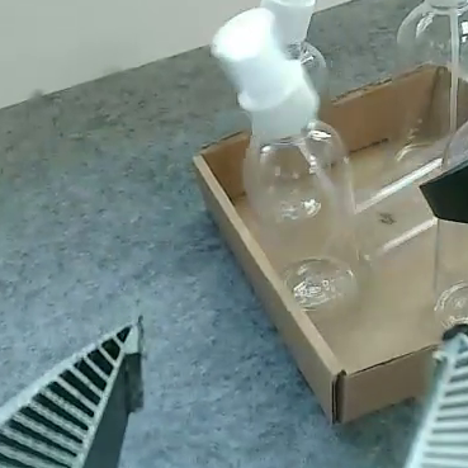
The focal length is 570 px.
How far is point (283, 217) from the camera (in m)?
0.24
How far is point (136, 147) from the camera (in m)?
0.39
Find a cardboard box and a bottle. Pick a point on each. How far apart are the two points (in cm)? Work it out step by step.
Cardboard box: pixel (382, 373), depth ≈ 20.8 cm
Bottle: pixel (298, 183), depth ≈ 22.5 cm
Gap across the image ≈ 7.5 cm
Depth gap = 22.5 - 20.8 = 1.7 cm
Total distance = sqrt(gap across the image^2 + depth gap^2) = sqrt(7.5^2 + 1.7^2) = 7.7 cm
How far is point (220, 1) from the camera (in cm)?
44.6
